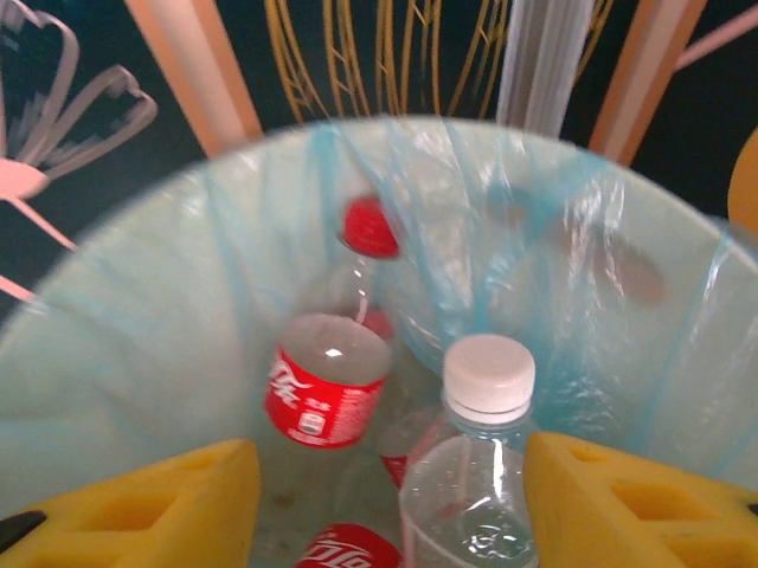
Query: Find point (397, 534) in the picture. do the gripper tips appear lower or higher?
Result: higher
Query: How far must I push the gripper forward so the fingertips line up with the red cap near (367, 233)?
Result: 131 mm
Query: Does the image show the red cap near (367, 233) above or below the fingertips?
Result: above
